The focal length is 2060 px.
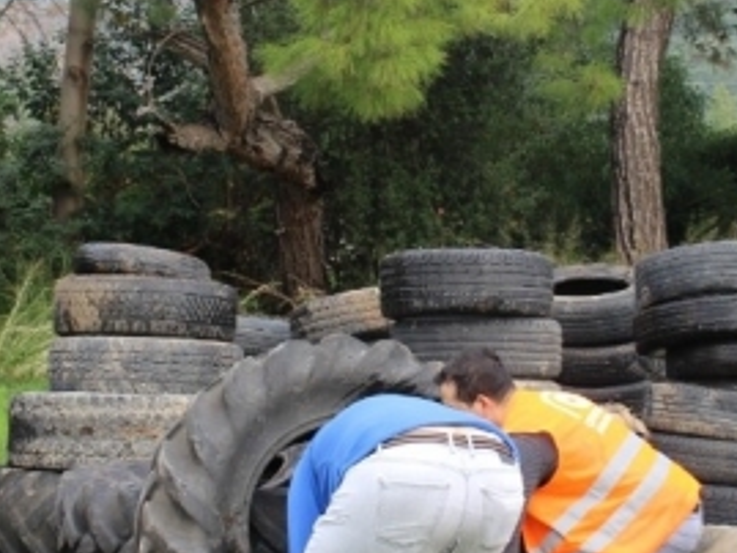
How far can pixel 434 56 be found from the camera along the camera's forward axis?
15.4 m

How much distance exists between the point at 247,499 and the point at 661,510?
4.40ft

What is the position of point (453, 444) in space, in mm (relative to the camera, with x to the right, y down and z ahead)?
(228, 450, 5527)

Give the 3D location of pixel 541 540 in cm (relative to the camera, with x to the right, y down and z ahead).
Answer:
(56, 86, 675)

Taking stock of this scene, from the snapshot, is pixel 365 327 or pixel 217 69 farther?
pixel 217 69

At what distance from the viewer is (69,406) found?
8.80 meters

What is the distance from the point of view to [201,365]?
9473 mm

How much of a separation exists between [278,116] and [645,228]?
414 cm

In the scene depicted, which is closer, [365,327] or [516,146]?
[365,327]

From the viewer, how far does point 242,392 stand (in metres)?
6.77

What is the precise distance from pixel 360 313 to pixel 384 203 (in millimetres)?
10204

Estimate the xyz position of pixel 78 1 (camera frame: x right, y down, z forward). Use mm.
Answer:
(-3042, -2885, 21575)

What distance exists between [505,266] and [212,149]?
10493 millimetres

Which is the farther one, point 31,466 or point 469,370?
point 31,466

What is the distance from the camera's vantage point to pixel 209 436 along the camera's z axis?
263 inches

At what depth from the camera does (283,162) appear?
63.9ft

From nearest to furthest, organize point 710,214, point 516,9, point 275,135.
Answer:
1. point 516,9
2. point 275,135
3. point 710,214

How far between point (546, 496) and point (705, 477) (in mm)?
2827

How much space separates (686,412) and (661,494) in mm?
2780

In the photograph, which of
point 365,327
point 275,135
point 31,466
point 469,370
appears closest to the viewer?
point 469,370

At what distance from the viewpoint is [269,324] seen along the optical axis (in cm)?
1186

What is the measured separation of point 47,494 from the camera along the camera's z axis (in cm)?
854

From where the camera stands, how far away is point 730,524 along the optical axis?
30.7 feet
